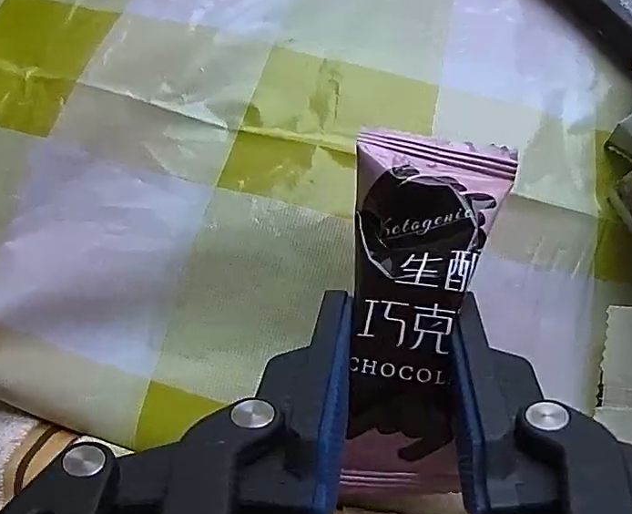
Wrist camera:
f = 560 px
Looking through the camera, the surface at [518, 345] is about 14 centimetres away.
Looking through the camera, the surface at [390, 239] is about 12 centimetres away.
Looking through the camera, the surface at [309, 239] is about 15 centimetres away.
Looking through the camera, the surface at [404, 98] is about 17 centimetres away.
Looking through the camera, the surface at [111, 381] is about 13 centimetres away.
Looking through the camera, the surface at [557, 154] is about 16 centimetres away.
